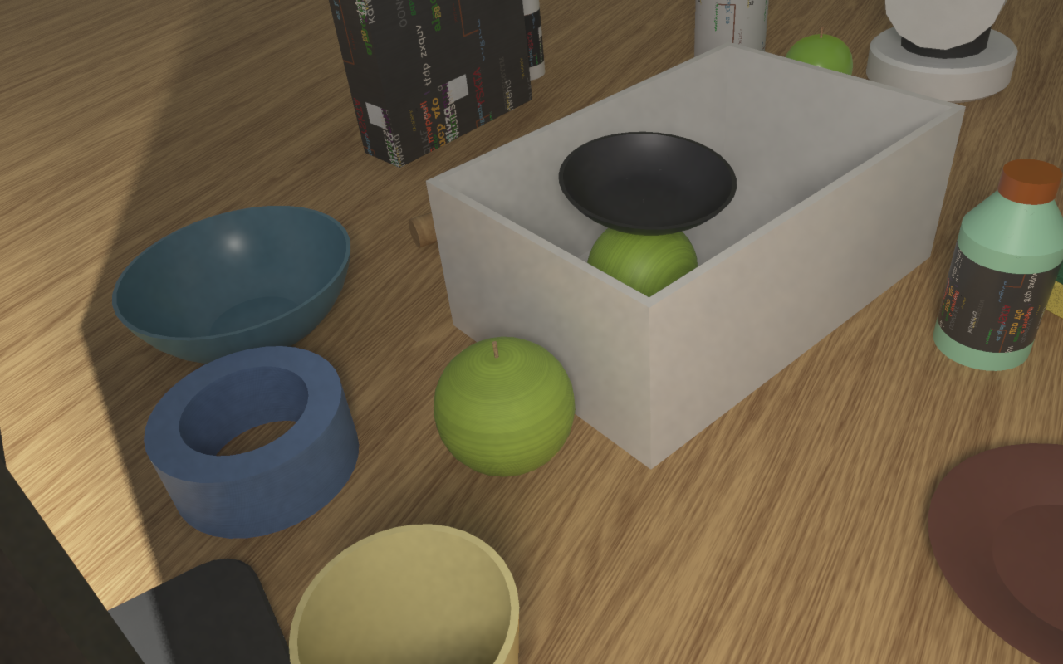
**Pixel [795, 115] closer than the bottle near [1003, 270]? Reply YES or NO.**
NO

**How far is the bowl near [647, 183] from where the picture was taken? Roughly is fine.**
In camera coordinates, the bowl near [647, 183] has a depth of 59 centimeters.

**Checking: how far is pixel [730, 231] from my camera right now? Roughly is fine.**
The camera sees pixel [730, 231] at a depth of 69 centimeters.

**Give me the depth of pixel [596, 405]. Roughly is fine.**
From the lens, pixel [596, 405] is about 52 centimeters away.

**I'm trying to figure out if pixel [732, 250] or pixel [92, 479] is closer to the camera. Which?**
Between pixel [732, 250] and pixel [92, 479], the lens is nearest to pixel [732, 250].

**What is the depth value of pixel [707, 183]? Roughly is fine.**
The camera's distance to pixel [707, 183] comes out to 58 centimeters.

